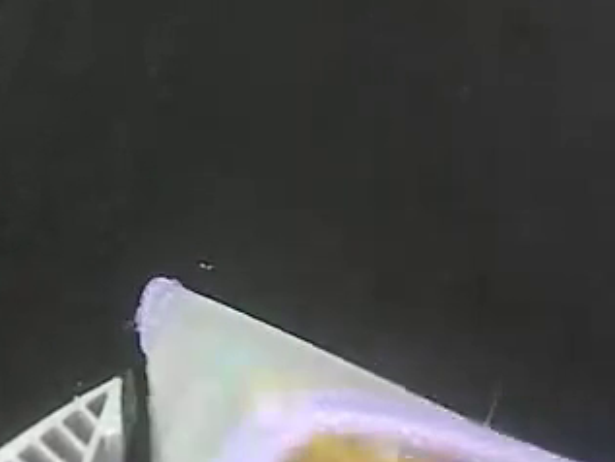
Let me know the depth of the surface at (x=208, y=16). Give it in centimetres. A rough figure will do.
33 centimetres
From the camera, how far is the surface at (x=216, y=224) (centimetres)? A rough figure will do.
31 centimetres
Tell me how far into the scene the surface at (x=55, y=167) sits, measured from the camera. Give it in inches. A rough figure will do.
12 inches
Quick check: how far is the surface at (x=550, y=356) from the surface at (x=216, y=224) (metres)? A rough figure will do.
0.13 metres
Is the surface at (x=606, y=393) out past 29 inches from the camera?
no
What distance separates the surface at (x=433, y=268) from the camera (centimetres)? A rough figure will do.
33 centimetres
